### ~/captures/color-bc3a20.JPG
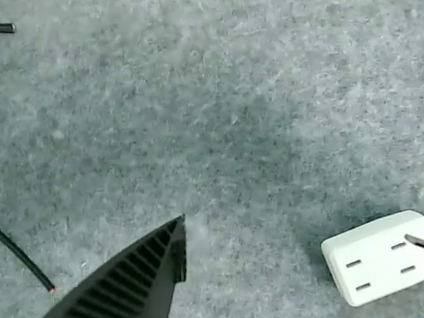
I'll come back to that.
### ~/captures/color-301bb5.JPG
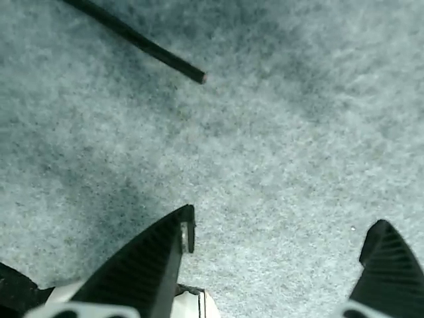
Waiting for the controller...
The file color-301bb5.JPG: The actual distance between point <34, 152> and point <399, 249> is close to 16.9 cm.
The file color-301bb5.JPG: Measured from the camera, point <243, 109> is 14.3 cm away.
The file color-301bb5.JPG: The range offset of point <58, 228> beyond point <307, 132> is 3.0 cm.
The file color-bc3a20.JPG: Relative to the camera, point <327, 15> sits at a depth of 21.6 cm.
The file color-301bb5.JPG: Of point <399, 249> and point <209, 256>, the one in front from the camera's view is point <399, 249>.
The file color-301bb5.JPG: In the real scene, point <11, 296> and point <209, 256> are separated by 13.6 cm, point to point.
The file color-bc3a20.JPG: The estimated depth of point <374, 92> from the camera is 21.1 cm.
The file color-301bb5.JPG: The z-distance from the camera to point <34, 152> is 15.7 cm.
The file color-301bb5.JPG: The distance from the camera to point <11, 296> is 19.7 cm.
